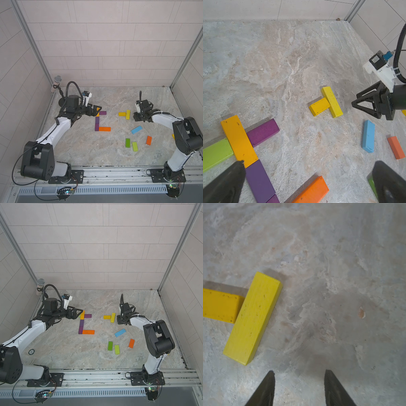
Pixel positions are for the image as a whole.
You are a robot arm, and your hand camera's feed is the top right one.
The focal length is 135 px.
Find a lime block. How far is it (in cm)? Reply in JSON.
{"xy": [208, 157], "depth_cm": 20.8}
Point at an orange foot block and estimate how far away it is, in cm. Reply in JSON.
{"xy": [310, 191], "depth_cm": 24.8}
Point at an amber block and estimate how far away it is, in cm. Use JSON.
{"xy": [238, 138], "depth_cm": 23.8}
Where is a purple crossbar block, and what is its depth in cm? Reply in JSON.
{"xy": [263, 132], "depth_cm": 26.1}
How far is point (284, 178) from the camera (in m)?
0.252
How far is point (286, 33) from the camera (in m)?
0.457
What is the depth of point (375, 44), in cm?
71.2
